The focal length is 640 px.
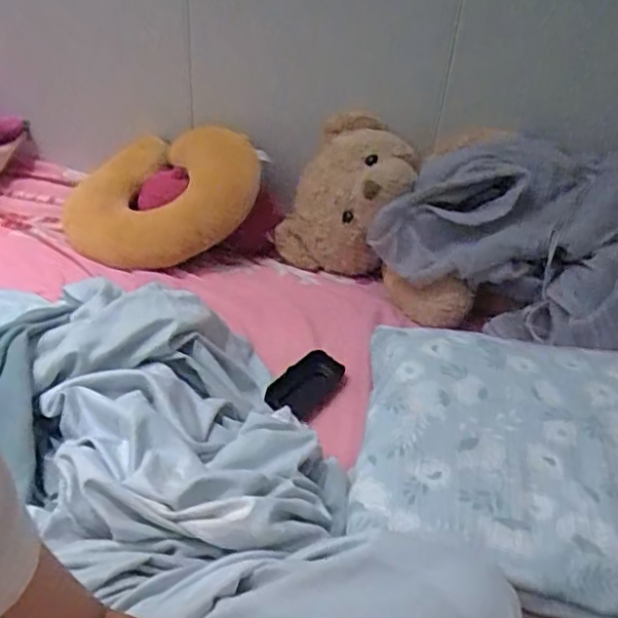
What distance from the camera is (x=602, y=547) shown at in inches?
20.20

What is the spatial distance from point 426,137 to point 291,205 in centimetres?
23.2

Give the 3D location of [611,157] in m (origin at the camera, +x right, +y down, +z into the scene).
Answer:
(0.456, -0.229, 0.962)

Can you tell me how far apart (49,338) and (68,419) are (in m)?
0.084

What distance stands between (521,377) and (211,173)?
1.932 feet

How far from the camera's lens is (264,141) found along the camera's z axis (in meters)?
1.118

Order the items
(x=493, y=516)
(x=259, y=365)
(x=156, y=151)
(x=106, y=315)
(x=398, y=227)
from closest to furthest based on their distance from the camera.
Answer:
(x=493, y=516), (x=106, y=315), (x=259, y=365), (x=398, y=227), (x=156, y=151)

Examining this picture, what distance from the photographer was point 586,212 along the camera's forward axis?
80.6cm

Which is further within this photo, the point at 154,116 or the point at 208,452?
the point at 154,116

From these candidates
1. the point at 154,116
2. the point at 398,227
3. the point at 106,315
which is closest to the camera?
the point at 106,315

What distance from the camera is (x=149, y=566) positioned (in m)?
0.455

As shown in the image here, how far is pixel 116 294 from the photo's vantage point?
2.167 feet

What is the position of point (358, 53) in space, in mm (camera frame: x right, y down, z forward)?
(67, -346, 870)

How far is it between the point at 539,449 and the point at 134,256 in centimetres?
63.6

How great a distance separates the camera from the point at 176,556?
0.470m

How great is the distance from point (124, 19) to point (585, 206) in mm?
931

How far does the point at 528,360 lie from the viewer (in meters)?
0.685

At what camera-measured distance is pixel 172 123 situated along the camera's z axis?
1267 millimetres

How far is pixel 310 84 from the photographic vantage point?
3.379ft

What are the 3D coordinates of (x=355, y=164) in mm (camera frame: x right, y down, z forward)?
(68, -211, 938)

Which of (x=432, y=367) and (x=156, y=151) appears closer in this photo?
(x=432, y=367)

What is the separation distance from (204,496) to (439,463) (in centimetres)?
21.0

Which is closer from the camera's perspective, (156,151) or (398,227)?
(398,227)
